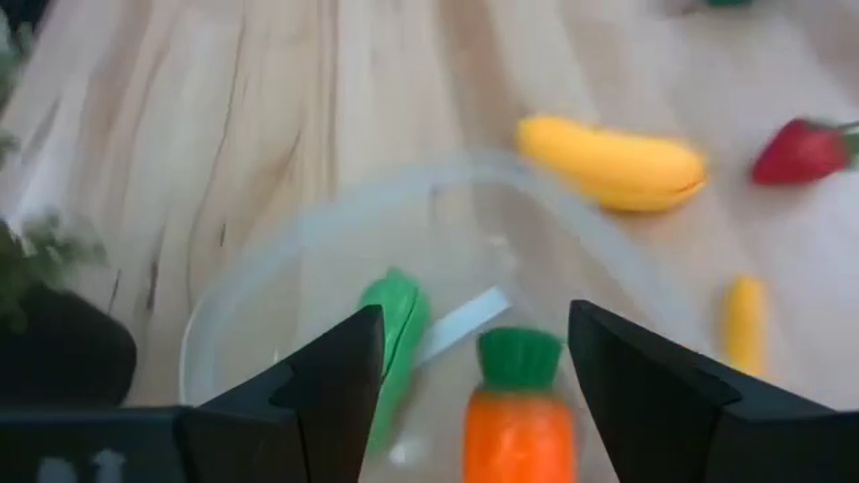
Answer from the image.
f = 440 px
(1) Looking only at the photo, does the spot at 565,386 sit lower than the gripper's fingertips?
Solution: Yes.
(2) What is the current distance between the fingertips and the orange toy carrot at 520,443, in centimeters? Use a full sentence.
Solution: Measured from the fingertips, the orange toy carrot at 520,443 is 6.3 centimeters away.
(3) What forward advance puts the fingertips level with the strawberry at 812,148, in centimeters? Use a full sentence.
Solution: The forward offset of the strawberry at 812,148 from the gripper's fingertips along the approach axis is 11.4 centimeters.
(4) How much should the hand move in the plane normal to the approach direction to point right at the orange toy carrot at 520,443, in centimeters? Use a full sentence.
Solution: Aligning the claw with the orange toy carrot at 520,443 in the end effector's frame takes 1.9 centimeters to the right and 5.7 centimeters down.
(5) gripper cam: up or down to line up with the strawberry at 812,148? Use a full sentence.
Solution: Seen from the hand camera, aiming at the strawberry at 812,148 calls for a shift up.
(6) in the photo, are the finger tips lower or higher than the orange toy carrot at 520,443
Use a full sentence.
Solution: In the photo, the finger tips appear higher than the orange toy carrot at 520,443.
